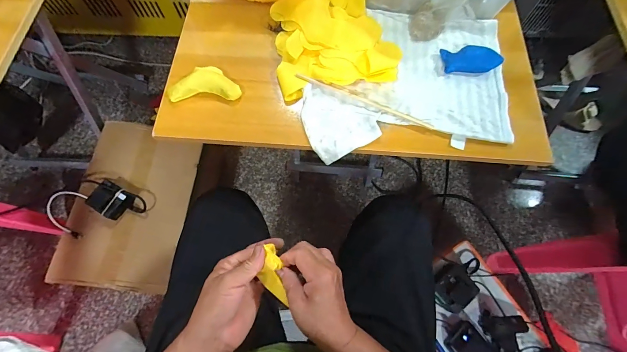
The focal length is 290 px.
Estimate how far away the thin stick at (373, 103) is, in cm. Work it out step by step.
Edge pixels: (296, 73), (433, 127)
Real size ≈ 22.9 cm
Apparent size = √((433 − 296)² + (127 − 73)²) = 147 px
Distance from the camera = focal length × real size / apparent size = 290 × 22.9 / 147 = 45.2 cm
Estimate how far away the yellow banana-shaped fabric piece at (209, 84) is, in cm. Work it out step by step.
Edge pixels: (167, 91), (241, 90)
Real size ≈ 11.7 cm
Apparent size = √((241 − 167)² + (91 − 90)²) = 74 px
Distance from the camera = focal length × real size / apparent size = 290 × 11.7 / 74 = 45.9 cm
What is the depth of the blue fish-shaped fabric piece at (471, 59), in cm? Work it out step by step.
Edge pixels: (441, 59), (503, 59)
Real size ≈ 10.4 cm
Apparent size = 503 − 441 = 62 px
Distance from the camera = focal length × real size / apparent size = 290 × 10.4 / 62 = 48.6 cm
